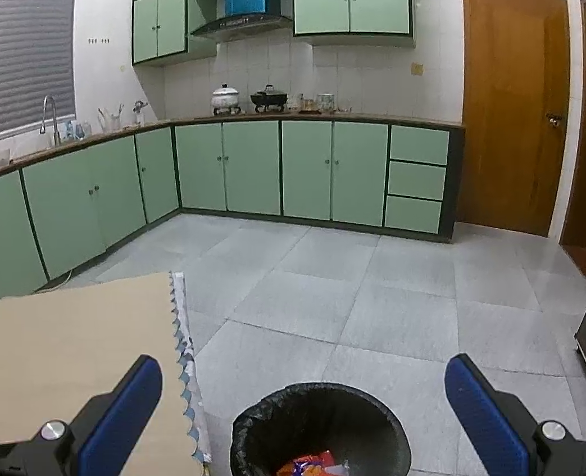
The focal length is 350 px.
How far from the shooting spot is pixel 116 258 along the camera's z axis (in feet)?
6.591

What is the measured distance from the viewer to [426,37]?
2058mm

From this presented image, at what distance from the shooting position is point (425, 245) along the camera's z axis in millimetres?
2104

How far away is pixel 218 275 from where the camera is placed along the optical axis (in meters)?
1.801

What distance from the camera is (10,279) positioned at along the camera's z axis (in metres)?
1.362

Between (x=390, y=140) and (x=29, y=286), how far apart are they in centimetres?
225.4

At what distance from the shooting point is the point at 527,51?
180.1 cm

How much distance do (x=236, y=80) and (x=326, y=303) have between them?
208.9cm

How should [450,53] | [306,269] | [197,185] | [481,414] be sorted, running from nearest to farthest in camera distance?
[481,414] → [306,269] → [450,53] → [197,185]

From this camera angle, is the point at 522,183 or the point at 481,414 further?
the point at 522,183

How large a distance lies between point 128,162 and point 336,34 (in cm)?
159.5

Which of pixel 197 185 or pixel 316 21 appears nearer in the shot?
pixel 316 21

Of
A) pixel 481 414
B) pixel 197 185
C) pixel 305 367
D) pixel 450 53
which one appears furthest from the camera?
pixel 197 185

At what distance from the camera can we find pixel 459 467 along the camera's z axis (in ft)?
2.333

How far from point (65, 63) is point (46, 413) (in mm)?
2527

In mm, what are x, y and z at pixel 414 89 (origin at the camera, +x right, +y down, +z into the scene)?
(867, -1099, 2239)

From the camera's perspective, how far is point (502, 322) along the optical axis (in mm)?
1302

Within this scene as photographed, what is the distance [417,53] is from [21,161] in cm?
259.4

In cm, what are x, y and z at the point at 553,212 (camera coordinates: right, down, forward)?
(203.3, -24.2, 214.1)

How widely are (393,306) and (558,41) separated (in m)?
2.343

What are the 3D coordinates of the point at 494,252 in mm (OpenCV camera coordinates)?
(1314, 76, 1984)

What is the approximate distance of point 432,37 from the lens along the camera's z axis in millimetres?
2040

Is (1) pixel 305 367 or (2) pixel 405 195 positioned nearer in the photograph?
(1) pixel 305 367
